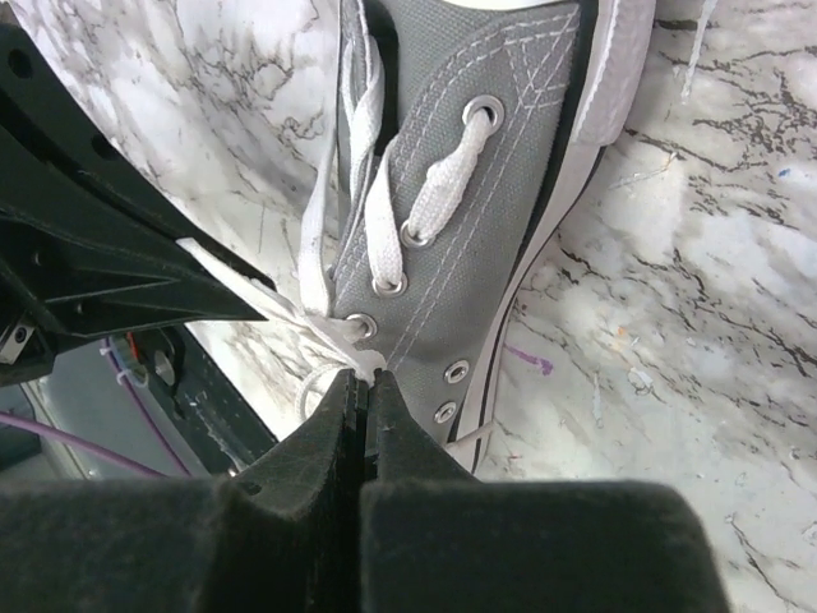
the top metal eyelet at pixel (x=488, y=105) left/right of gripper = right
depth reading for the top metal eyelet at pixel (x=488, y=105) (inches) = 5
